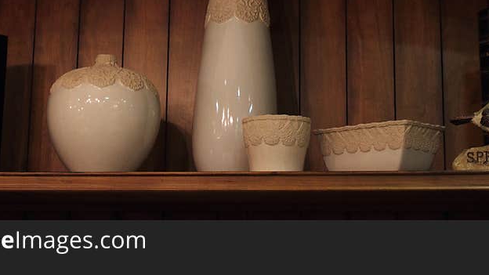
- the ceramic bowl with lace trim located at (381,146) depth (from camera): 2.3 metres.
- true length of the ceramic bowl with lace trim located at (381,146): 0.2 metres.
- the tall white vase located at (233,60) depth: 2.5 metres.
